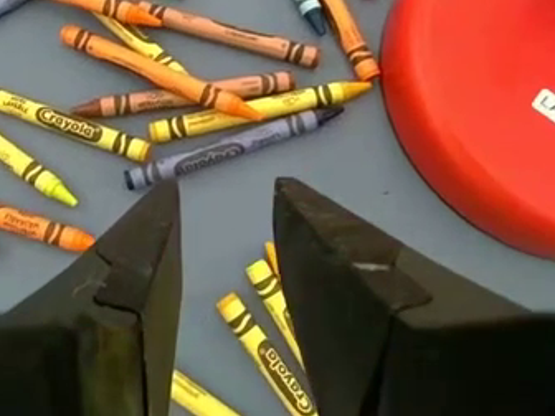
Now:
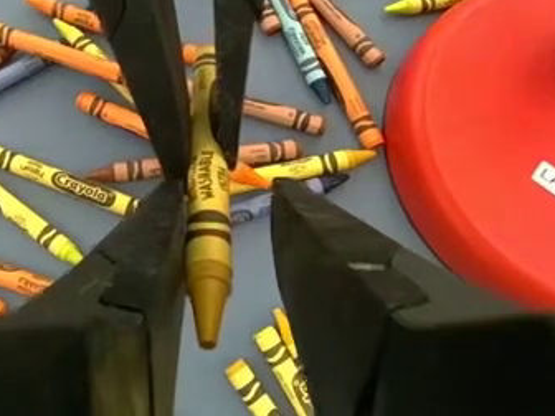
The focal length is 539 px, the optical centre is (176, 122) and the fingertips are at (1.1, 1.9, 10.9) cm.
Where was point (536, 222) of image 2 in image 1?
[533, 150]
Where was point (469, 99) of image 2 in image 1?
[470, 27]
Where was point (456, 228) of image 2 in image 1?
[453, 159]
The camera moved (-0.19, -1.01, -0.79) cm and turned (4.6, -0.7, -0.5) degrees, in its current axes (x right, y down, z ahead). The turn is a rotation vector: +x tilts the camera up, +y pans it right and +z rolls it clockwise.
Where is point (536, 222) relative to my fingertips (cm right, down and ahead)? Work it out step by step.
Match in image 1: (533, 150)
Lens distortion: small
With the camera's turn undone = (533, 150) rotated by (-4.6, 0.7, 0.5) degrees = (545, 197)
Shift in y = 197 - 222 = -25 px
Pixels from centre = 197 - 122 = 75 px
Depth = (focal length * move down - pixels from centre * move ahead) / shift = (539 * (-1.01) - 75 * (-0.79)) / (-25) = (-544.39 - (-59.25)) / (-25) = -485.14 / (-25) = 19.4 cm
Right of the camera = (x - centre x) * depth / focal length = (536 - 176) * 19.4 / 539 = 13.0 cm
Down from the camera = (y - centre y) * depth / focal length = (222 - 122) * 19.4 / 539 = 3.6 cm
From the fingertips = (right, down, depth) - fingertips = (13.0, 3.6, 19.4) - (1.1, 1.9, 10.9) = (11.9, 1.7, 8.5) cm
Between the fingers? no
